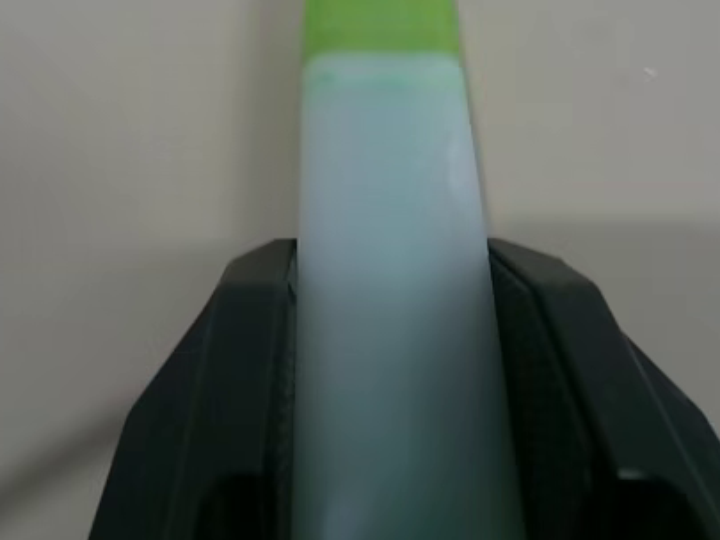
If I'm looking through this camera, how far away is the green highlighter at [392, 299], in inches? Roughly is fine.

3 in, roughly.

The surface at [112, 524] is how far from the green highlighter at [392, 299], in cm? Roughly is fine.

4 cm

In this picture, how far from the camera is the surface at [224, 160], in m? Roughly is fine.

Estimated at 0.10 m.

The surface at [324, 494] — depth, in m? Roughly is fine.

It's roughly 0.08 m from the lens.

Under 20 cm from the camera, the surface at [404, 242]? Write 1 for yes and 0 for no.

1

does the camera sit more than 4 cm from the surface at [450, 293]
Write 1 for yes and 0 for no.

1

